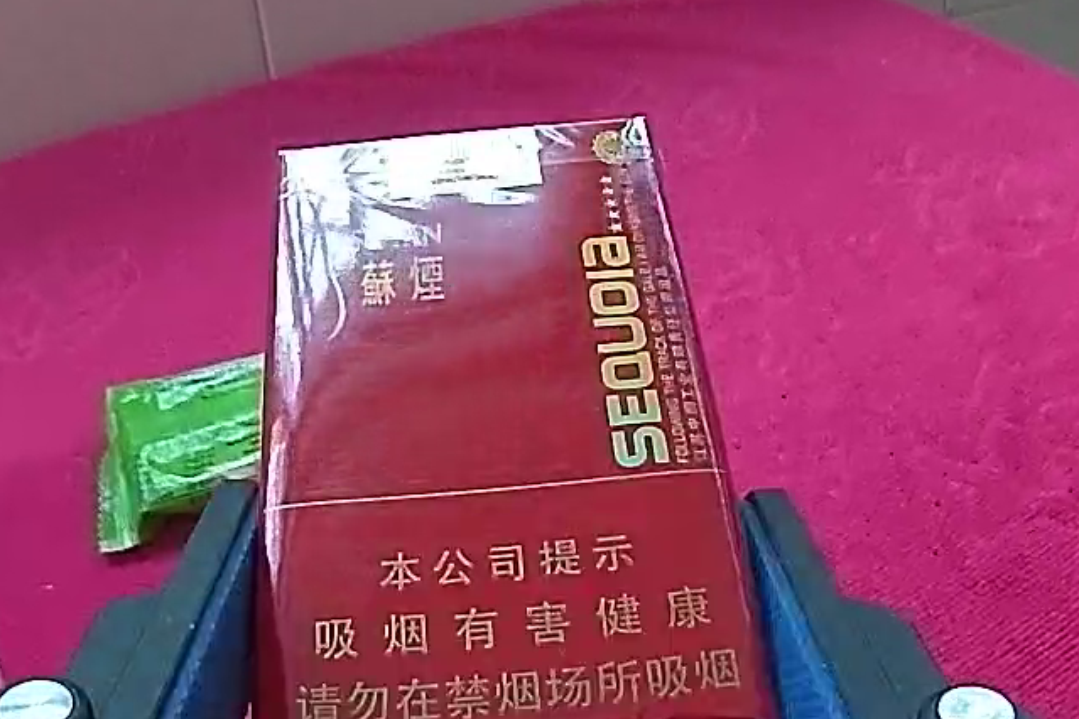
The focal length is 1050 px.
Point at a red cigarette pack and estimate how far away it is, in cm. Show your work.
Location: (493, 444)
Opposite edges: (261, 466), (718, 427)
Size in pixels = √((718 − 261)² + (466 − 427)²) = 459 px
True size ≈ 4.9 cm
Depth = focal length × true size ÷ size in pixels = 1050 × 4.9 ÷ 459 = 11.2 cm
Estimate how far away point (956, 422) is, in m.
0.22
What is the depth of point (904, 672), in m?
0.08
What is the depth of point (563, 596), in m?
0.10
